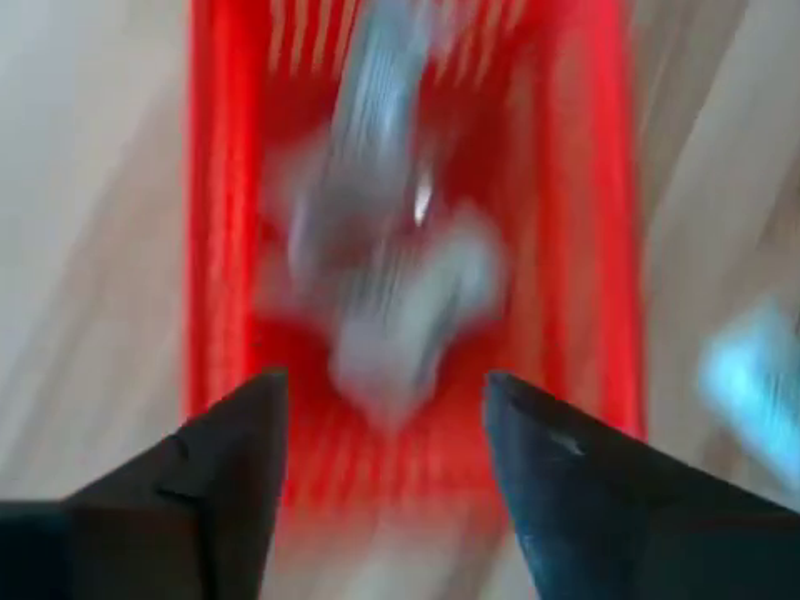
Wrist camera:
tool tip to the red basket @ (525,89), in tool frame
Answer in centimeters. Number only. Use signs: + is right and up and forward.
4.9, 6.2, 9.5
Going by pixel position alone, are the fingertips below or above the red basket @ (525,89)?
below
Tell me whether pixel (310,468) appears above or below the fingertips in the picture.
below
